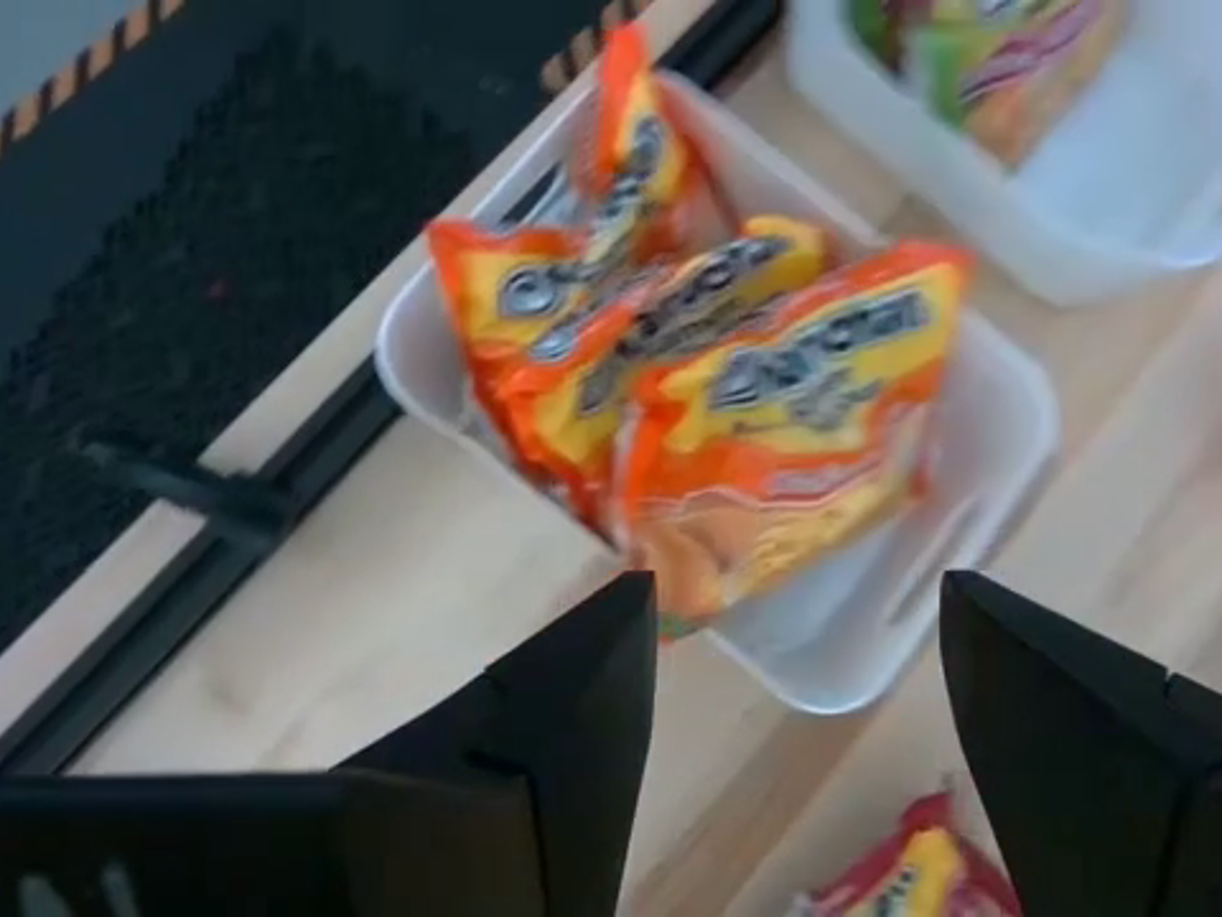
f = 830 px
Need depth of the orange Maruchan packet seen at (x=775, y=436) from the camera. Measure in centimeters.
26 centimeters or so.

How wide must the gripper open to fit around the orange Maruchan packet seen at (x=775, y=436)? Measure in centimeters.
12 centimeters or so.

